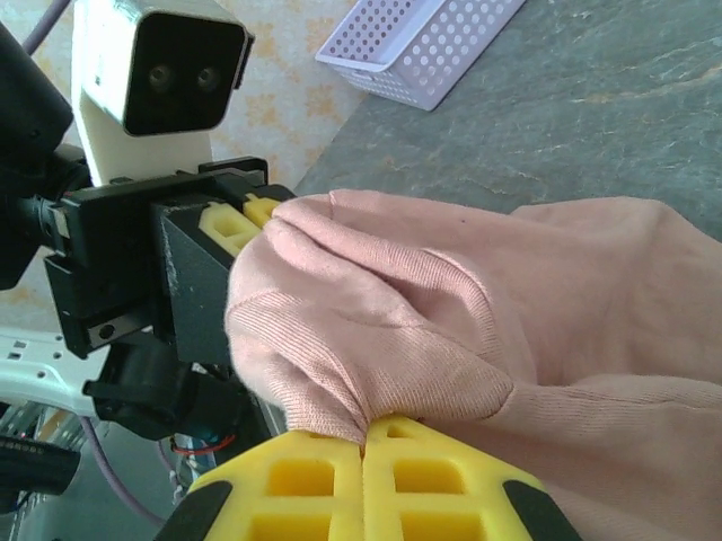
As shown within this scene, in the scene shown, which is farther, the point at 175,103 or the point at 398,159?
the point at 398,159

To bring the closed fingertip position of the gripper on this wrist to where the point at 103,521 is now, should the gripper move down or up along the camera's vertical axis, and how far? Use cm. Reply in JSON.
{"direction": "down", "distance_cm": 29.3}

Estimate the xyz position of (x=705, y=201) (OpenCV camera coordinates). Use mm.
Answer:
(207, -40, 266)

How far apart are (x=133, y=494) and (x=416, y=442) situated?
61.7cm

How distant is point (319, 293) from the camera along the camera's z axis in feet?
0.332

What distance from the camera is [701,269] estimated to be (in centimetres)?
22.4

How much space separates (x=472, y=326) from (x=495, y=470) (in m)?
0.044

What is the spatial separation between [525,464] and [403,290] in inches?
2.06

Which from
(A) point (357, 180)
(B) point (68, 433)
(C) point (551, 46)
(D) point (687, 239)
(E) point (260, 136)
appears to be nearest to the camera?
(D) point (687, 239)

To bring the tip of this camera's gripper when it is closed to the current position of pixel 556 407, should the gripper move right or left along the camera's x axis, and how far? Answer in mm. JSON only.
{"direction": "right", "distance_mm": 45}

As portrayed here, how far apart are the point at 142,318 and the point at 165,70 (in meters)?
0.096

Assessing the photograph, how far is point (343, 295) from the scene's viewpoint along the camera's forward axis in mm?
102

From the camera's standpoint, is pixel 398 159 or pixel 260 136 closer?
pixel 398 159

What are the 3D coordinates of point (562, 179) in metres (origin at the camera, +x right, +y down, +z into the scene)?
(0.155, -0.069, 0.346)

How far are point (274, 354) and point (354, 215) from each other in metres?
0.056

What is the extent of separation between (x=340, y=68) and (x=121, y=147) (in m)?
0.510

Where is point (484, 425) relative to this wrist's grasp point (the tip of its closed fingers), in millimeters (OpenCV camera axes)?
(26, -1, 2)

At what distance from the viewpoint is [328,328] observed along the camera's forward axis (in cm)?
9.0

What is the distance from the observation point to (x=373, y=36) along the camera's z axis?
68.4 cm

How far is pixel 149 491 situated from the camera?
1.731 feet

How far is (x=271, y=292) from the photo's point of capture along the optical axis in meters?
0.099

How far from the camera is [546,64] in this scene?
0.425m

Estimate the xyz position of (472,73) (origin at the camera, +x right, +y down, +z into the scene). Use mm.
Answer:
(122, -222, 504)

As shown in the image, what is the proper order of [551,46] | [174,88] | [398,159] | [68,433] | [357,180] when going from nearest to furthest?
[174,88] < [551,46] < [398,159] < [357,180] < [68,433]

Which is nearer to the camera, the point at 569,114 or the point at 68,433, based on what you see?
the point at 569,114

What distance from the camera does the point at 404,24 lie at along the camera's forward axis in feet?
2.274

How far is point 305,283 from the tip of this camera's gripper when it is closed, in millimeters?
36
